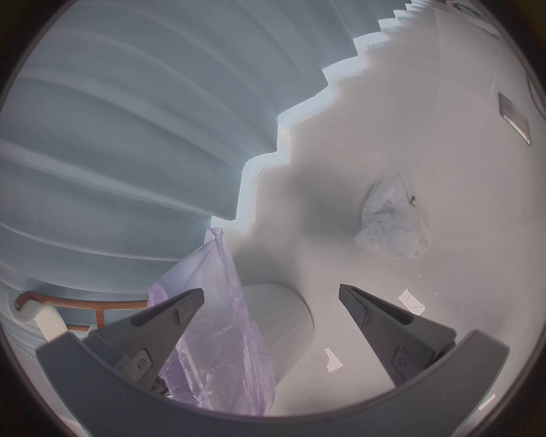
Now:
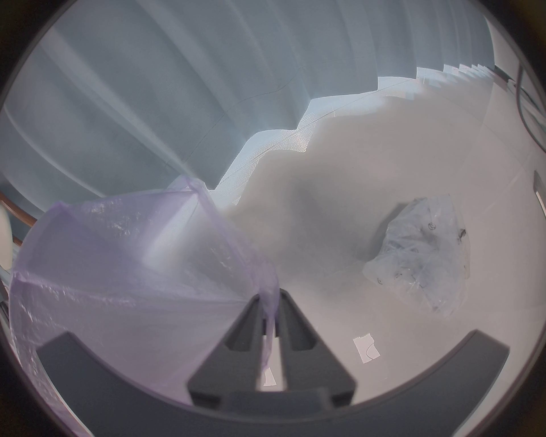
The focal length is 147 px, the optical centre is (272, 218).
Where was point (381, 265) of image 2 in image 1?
[361, 237]
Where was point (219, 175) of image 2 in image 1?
[233, 207]
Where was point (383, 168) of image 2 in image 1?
[352, 160]
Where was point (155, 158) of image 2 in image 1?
[178, 213]
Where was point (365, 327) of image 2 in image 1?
[372, 277]
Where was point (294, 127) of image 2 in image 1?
[275, 149]
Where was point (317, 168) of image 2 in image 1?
[304, 177]
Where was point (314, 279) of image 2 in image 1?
[328, 257]
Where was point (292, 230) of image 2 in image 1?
[302, 229]
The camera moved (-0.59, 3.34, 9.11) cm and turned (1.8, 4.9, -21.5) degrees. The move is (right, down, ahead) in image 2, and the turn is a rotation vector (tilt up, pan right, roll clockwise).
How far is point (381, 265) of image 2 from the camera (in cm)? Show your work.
Same point in image 1: (361, 237)
Lens distortion: too large to triangulate
Estimated depth ≈ 11.1 cm
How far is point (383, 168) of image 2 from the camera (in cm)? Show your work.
Same point in image 1: (352, 160)
Lens distortion: too large to triangulate
Estimated depth ≈ 19.4 cm
